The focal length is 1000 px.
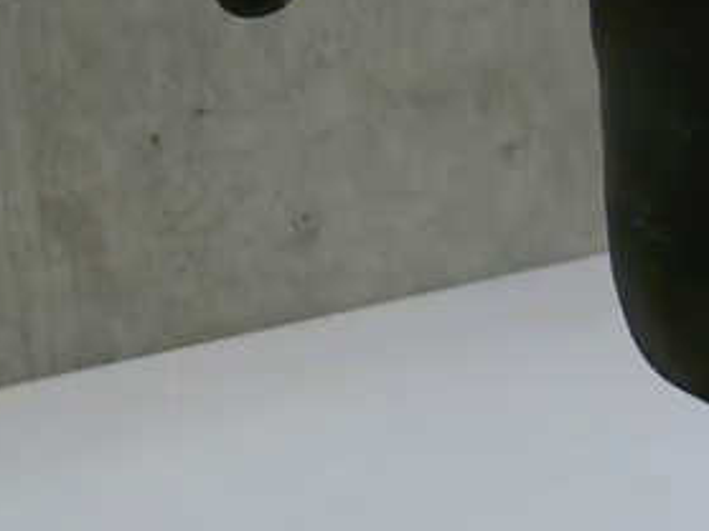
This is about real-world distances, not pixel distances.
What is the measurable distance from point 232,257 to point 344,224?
98 millimetres

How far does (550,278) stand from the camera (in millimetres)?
853

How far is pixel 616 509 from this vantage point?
40.8 cm

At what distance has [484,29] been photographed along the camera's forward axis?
83.0cm

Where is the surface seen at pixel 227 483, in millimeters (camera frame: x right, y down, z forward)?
(-59, 100, 460)

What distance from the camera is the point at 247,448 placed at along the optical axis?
0.51 metres

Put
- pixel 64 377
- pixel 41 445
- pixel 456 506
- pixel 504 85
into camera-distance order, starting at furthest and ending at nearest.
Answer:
pixel 504 85 → pixel 64 377 → pixel 41 445 → pixel 456 506

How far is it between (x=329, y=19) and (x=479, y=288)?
0.818 ft

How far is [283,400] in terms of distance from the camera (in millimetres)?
580

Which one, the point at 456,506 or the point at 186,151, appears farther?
the point at 186,151

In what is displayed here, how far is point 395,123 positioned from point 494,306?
162 mm

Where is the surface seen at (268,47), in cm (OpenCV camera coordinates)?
(-6.4, -16.2, 72.9)

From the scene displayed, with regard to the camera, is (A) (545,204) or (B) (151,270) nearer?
(B) (151,270)

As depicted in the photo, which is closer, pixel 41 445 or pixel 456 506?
pixel 456 506

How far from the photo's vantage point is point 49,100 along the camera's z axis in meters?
0.65

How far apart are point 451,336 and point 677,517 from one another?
12.03 inches

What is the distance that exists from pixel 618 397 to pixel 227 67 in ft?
1.17

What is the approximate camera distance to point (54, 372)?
26.50 inches

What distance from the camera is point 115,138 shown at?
67.6cm

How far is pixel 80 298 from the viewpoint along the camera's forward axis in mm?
677

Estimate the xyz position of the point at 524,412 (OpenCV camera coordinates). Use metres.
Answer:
(0.084, 0.074, 0.524)

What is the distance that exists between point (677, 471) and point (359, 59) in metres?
0.43

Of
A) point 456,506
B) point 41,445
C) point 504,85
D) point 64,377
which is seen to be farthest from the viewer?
point 504,85
